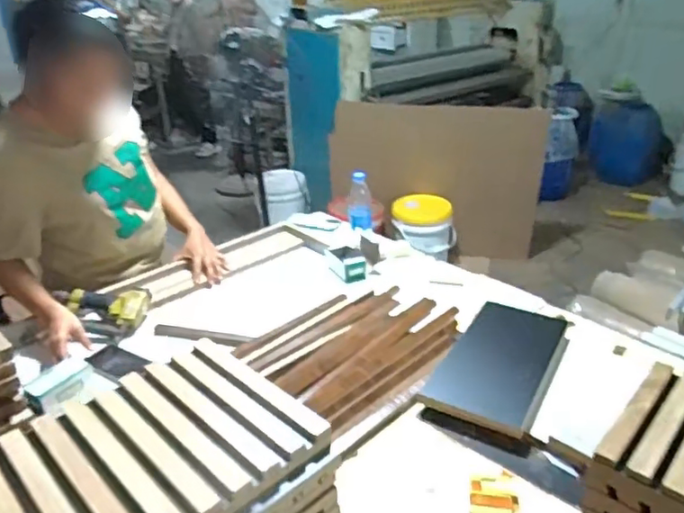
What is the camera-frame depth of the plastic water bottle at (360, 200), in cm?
161.0
